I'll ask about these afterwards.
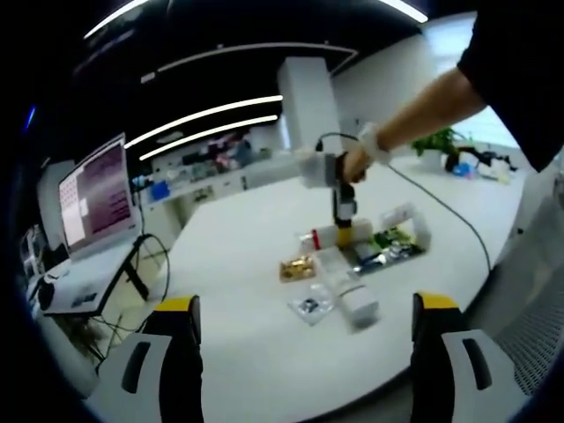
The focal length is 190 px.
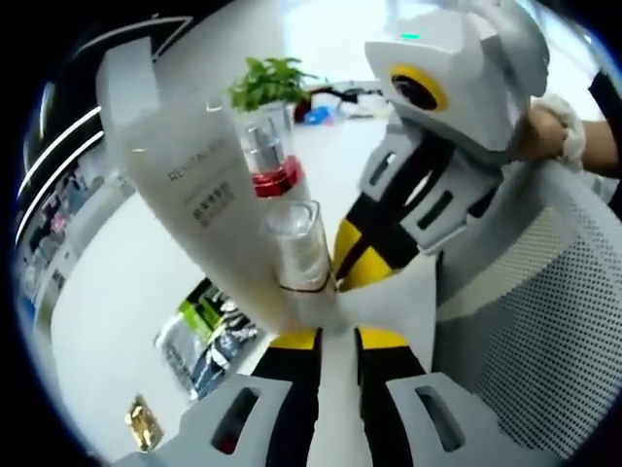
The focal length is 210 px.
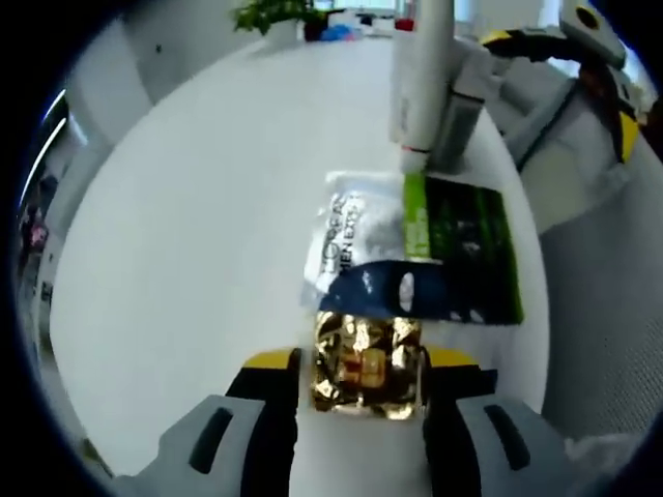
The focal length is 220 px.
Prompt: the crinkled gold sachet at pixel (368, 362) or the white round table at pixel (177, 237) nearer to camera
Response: crinkled gold sachet

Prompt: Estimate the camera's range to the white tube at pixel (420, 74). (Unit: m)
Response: 0.093

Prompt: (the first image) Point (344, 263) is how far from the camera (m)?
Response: 0.297

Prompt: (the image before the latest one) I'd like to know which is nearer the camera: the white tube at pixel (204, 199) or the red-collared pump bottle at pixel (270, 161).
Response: white tube

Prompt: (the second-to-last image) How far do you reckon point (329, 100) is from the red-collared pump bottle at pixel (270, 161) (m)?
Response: 0.786

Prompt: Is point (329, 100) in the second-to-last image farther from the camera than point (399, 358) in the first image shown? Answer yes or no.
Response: yes

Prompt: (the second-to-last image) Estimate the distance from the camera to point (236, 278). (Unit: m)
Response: 0.091

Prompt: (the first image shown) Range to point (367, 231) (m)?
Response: 0.368

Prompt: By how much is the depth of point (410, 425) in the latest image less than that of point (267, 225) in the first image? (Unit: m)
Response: 0.463

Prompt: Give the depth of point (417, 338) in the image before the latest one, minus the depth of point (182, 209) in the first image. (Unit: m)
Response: -2.561

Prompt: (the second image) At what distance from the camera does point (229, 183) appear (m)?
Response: 0.079

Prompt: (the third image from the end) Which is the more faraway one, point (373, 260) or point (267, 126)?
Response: point (267, 126)

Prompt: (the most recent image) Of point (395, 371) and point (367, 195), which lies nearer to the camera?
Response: point (395, 371)

